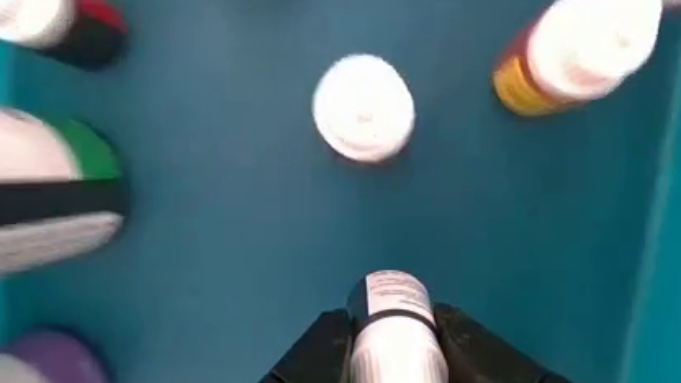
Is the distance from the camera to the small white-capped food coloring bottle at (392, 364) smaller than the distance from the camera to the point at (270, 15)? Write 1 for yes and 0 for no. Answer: 1
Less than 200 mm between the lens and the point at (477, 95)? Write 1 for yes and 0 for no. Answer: 1
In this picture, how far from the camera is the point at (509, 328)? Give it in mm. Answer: 133 mm.
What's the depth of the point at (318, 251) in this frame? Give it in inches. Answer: 5.3 in.
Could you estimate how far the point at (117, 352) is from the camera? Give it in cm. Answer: 13.9 cm.
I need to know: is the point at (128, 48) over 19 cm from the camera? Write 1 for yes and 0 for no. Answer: 0
